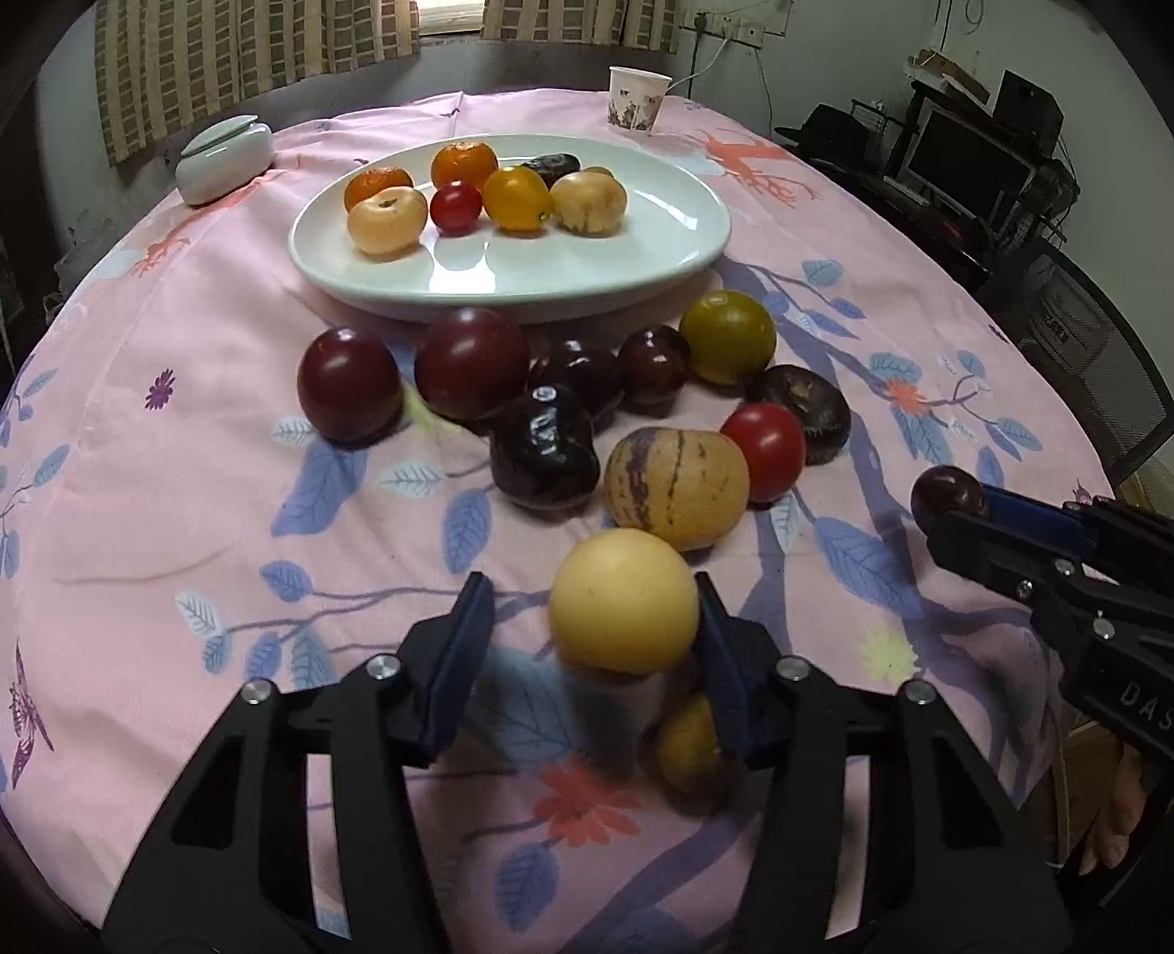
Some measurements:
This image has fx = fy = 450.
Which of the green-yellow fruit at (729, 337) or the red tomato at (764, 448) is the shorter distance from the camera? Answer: Looks like the red tomato.
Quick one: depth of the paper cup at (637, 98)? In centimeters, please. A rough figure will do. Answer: It's about 38 centimeters away.
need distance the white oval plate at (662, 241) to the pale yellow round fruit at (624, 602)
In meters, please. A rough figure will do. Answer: Best guess: 0.22 meters.
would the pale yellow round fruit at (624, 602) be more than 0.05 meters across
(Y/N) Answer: N
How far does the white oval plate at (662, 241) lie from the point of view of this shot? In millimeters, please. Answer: 241 millimeters from the camera.
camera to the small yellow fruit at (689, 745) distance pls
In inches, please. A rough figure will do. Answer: 3 inches.
